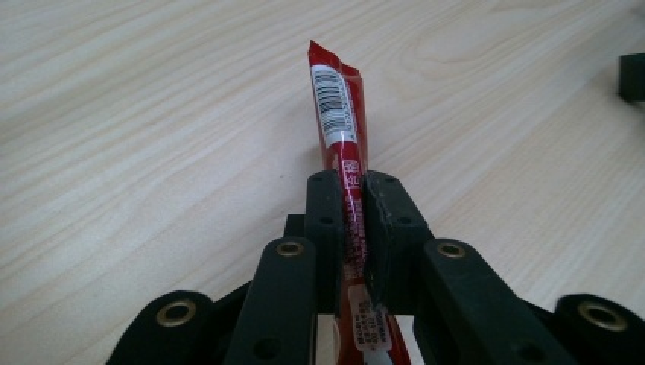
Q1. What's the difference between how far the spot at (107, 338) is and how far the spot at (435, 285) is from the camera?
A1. About 45 mm.

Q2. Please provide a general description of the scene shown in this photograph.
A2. A black two-fingered gripper reaches in from the bottom of the view and holds a slim red packet with printed labels between its jaws. Beneath it is a pale surface with a wood-grain pattern, and part of a dark object is visible at the right edge.

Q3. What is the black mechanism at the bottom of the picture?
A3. A robotic gripper

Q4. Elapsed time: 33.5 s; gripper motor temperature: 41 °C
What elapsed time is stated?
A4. 33.5 s

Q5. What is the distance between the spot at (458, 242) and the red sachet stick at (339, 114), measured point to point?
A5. About 60 mm.

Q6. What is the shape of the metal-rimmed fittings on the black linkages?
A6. Round, ring-like

